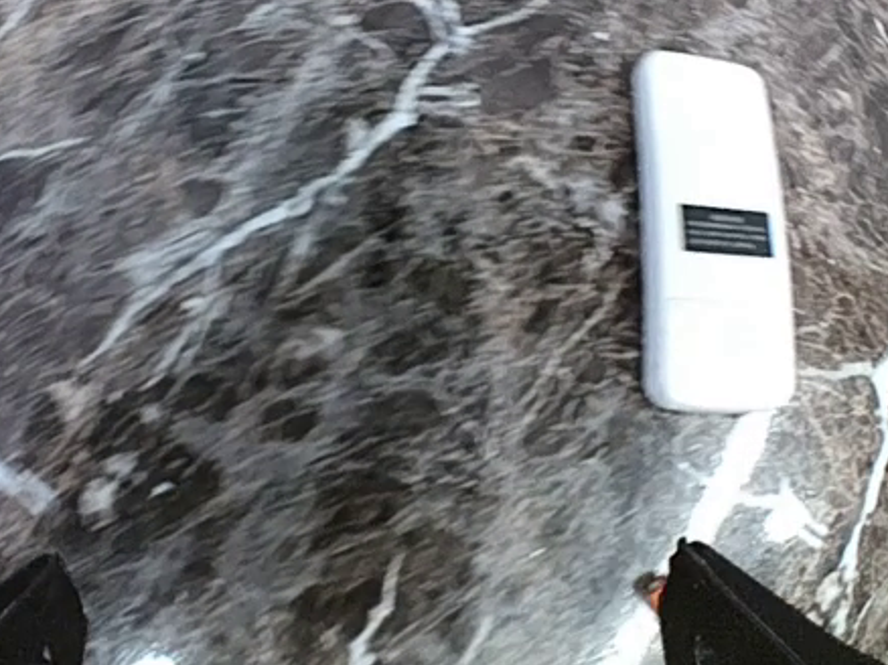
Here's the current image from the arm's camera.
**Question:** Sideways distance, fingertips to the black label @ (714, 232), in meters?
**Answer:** 0.118 meters right.

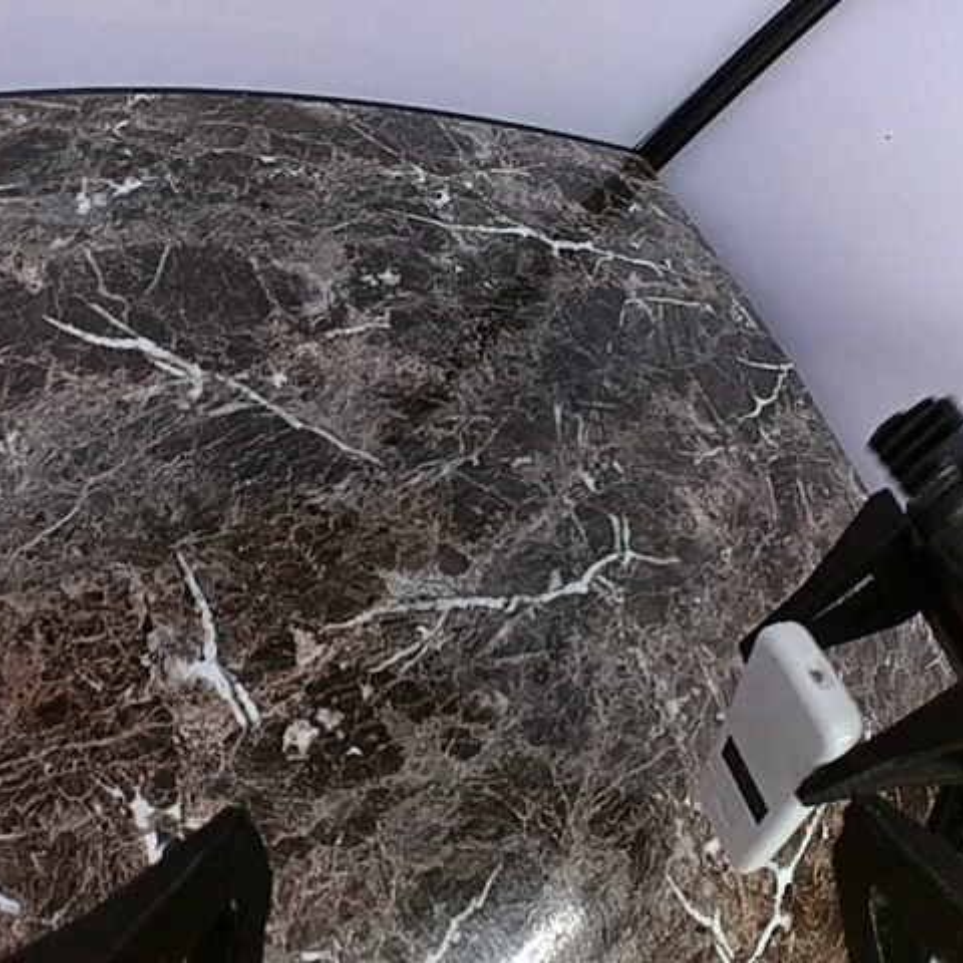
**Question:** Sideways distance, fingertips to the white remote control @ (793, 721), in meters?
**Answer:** 0.080 meters right.

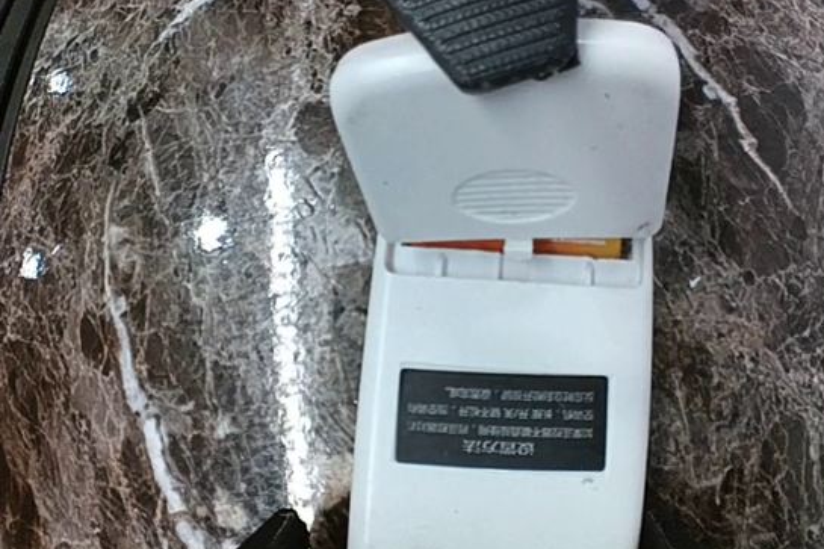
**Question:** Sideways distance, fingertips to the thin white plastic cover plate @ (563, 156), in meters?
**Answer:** 0.013 meters right.

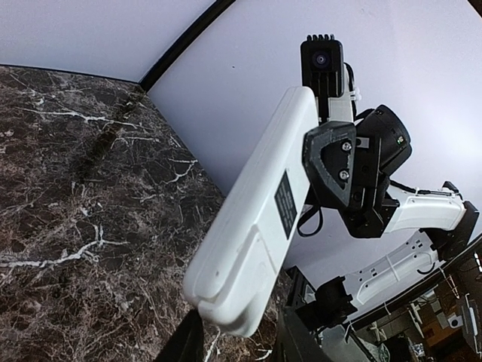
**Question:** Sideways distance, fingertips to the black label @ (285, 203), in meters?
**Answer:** 0.020 meters right.

